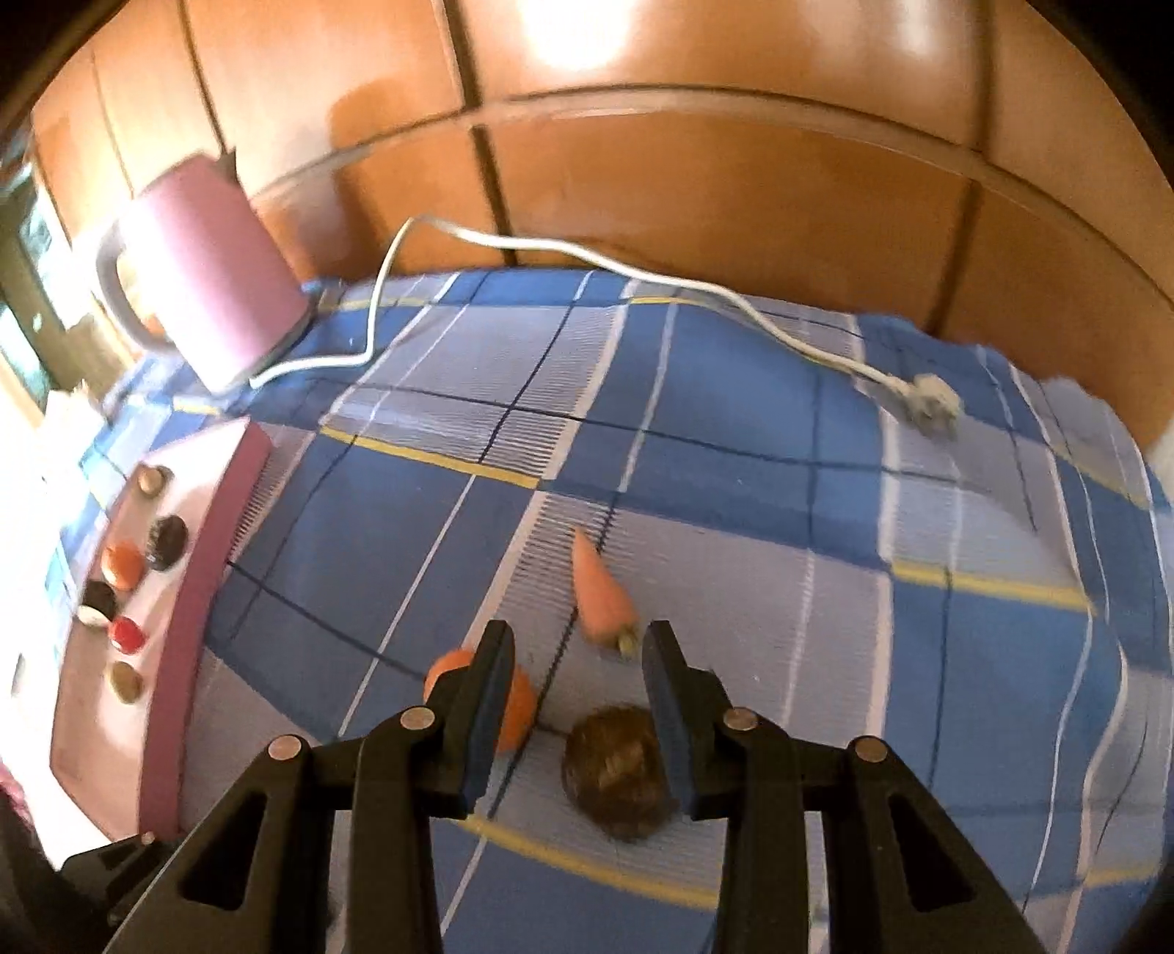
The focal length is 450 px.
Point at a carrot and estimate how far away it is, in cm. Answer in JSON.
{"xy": [600, 589], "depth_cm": 17.4}
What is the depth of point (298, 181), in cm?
33.0
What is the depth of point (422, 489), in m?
0.231
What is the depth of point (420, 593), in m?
0.197
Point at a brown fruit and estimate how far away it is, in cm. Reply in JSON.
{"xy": [618, 778], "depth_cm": 12.3}
